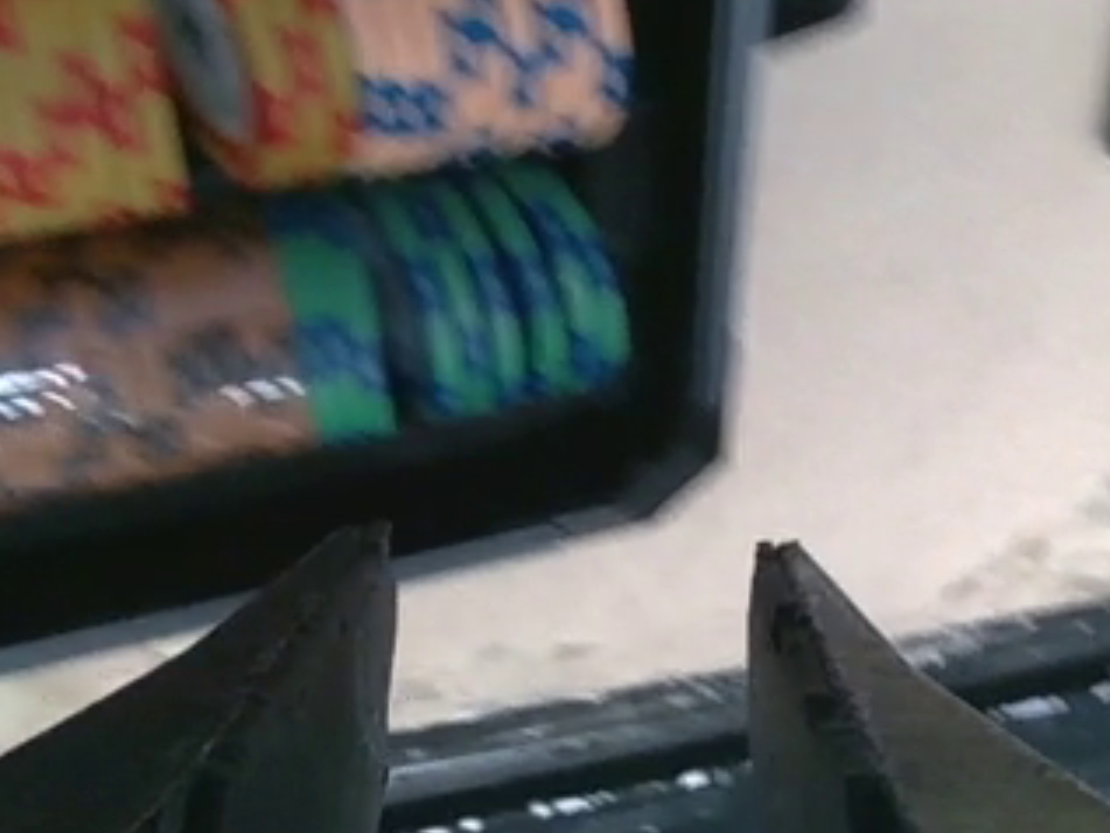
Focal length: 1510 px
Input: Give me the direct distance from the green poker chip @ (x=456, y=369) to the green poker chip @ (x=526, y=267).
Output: Best guess: 1.7 cm.
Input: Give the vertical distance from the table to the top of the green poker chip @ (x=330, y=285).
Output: It reaches 4.8 cm.
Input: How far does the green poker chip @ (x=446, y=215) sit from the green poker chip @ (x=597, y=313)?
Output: 2.5 cm
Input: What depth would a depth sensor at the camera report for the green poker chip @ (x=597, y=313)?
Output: It's 21.0 cm away.
